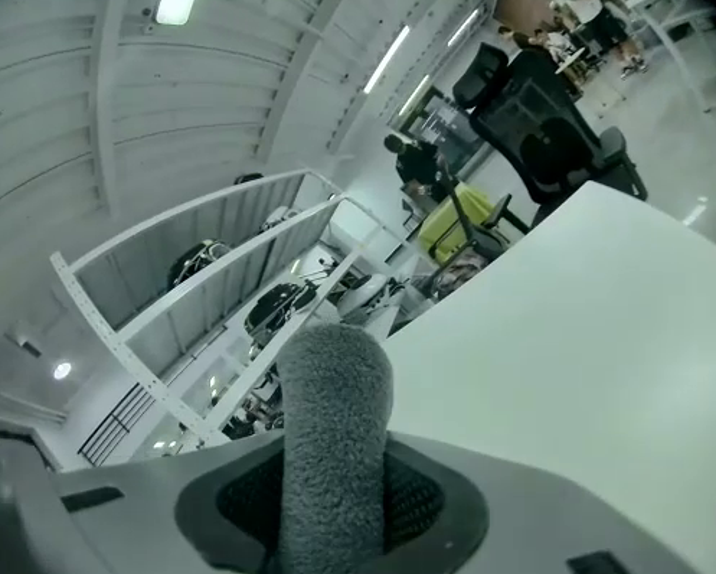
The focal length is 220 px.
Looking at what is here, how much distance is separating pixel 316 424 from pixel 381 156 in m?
6.11

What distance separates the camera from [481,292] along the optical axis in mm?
369

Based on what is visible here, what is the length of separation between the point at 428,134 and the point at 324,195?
3.84 meters

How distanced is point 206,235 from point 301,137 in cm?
294.6

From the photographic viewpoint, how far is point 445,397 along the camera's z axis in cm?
26.3

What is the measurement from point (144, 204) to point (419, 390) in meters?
2.59

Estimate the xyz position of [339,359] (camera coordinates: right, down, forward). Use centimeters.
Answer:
(-0.6, 2.6, 7.4)

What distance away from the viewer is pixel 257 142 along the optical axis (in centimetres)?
245.1

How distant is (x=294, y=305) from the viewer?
91.3 centimetres

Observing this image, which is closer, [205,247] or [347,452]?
[347,452]

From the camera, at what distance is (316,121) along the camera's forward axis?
3268mm

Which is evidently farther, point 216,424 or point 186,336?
point 186,336

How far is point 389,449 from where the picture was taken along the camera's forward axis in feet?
0.22

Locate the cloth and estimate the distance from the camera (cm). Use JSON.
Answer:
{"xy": [332, 411], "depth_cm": 6.2}

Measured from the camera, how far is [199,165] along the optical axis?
1.88 metres

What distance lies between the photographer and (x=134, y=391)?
371.6cm

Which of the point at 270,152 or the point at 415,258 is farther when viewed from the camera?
the point at 270,152

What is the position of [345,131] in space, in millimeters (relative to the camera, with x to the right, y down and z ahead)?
(-193, -3140, 4036)
